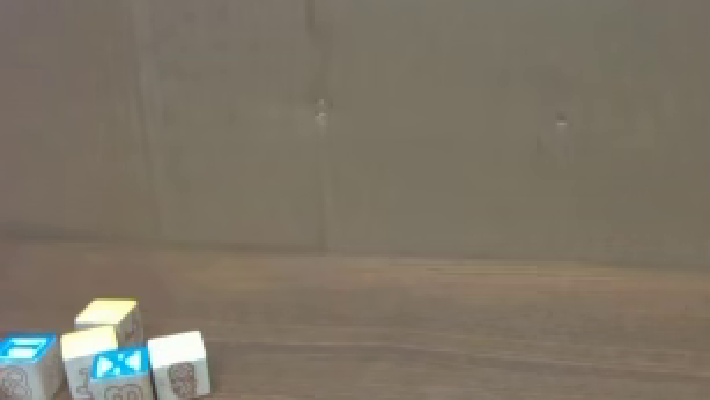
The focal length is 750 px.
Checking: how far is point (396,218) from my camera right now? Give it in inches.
25.0 inches

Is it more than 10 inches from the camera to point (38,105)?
Yep

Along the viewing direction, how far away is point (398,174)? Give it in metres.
0.623 metres

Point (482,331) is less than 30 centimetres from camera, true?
Nope

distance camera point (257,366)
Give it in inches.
19.1 inches

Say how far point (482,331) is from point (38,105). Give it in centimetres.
42.4 centimetres

